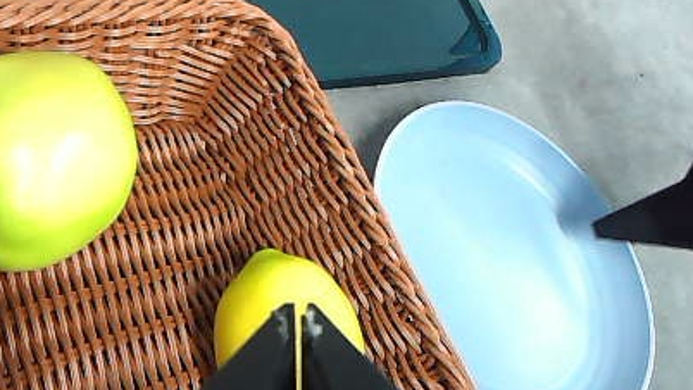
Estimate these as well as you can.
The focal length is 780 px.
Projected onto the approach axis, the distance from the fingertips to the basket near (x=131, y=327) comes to 6.3 in.
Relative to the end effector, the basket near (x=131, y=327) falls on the left.
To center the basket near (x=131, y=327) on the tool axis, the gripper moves 2.7 in left and 3.9 in down.
